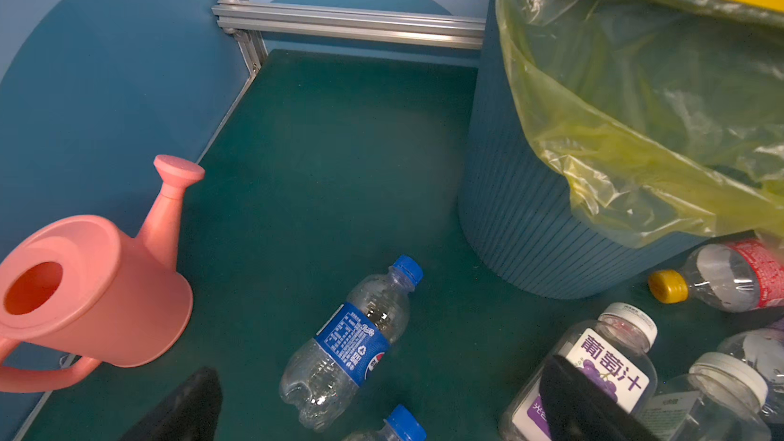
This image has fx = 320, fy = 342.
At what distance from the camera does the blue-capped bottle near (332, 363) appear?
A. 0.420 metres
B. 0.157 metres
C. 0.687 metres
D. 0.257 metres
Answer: D. 0.257 metres
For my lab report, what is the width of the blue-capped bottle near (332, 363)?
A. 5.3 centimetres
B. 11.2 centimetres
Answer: A. 5.3 centimetres
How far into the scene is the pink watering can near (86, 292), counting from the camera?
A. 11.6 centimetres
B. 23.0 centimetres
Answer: B. 23.0 centimetres
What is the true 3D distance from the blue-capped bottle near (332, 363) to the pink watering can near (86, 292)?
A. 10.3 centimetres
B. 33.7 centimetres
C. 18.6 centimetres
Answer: C. 18.6 centimetres
